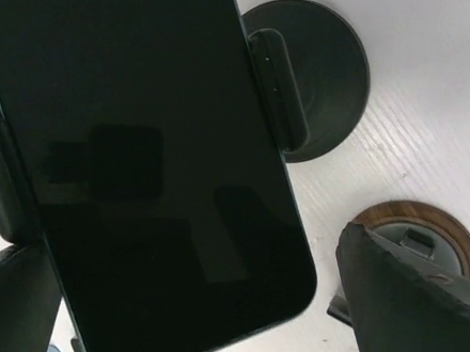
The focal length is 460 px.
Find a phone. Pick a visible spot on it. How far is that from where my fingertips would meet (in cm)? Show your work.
Where the fingertips would meet: at (200, 222), depth ≈ 14.9 cm
Phone: at (100, 6), depth ≈ 12.4 cm
Ahead = object depth - fingertip depth = 12.4 - 14.9 = -2.5 cm
Right of the fingertips ≈ -2.6 cm
Down from the fingertips ≈ -6.1 cm
Total distance = sqrt(ahead^2 + right^2 + down^2) = sqrt((-2.5)^2 + (-2.6)^2 + (-6.1)^2) = 7.1 cm
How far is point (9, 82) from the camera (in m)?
0.119
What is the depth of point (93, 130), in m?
0.124
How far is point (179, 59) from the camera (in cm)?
12.8
